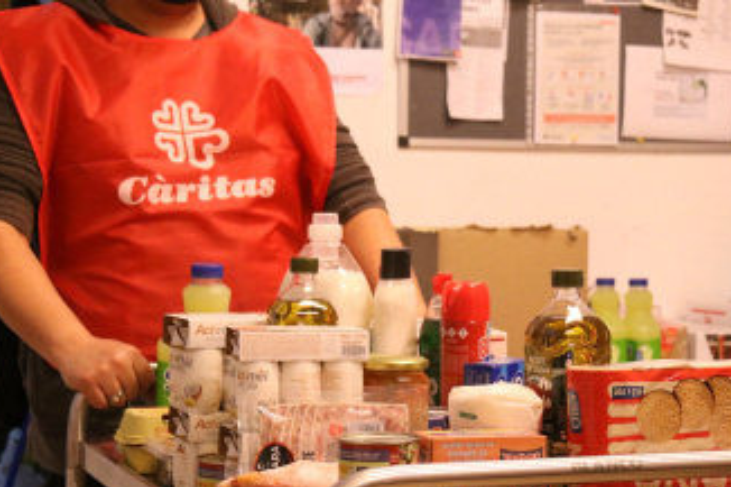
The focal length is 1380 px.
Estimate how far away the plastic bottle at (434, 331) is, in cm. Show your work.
Opposite edges: (443, 272), (430, 404)
Real size ≈ 16.6 cm
Apparent size = √((443 − 430)² + (404 − 272)²) = 133 px
Distance from the camera = focal length × real size / apparent size = 1380 × 16.6 / 133 = 172.2 cm
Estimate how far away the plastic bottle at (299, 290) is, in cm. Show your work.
Opposite edges: (267, 311), (336, 312)
Real size ≈ 8.2 cm
Apparent size = √((336 − 267)² + (312 − 311)²) = 69 px
Distance from the camera = focal length × real size / apparent size = 1380 × 8.2 / 69 = 164.0 cm
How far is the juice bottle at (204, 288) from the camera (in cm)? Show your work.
Opposite edges: (206, 262), (206, 313)
Real size ≈ 7.3 cm
Apparent size = 313 − 262 = 51 px
Distance from the camera = focal length × real size / apparent size = 1380 × 7.3 / 51 = 197.5 cm
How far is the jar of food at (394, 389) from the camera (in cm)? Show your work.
Opposite edges: (411, 355), (412, 431)
Real size ≈ 8.5 cm
Apparent size = √((412 − 411)² + (431 − 355)²) = 76 px
Distance from the camera = focal length × real size / apparent size = 1380 × 8.5 / 76 = 154.3 cm
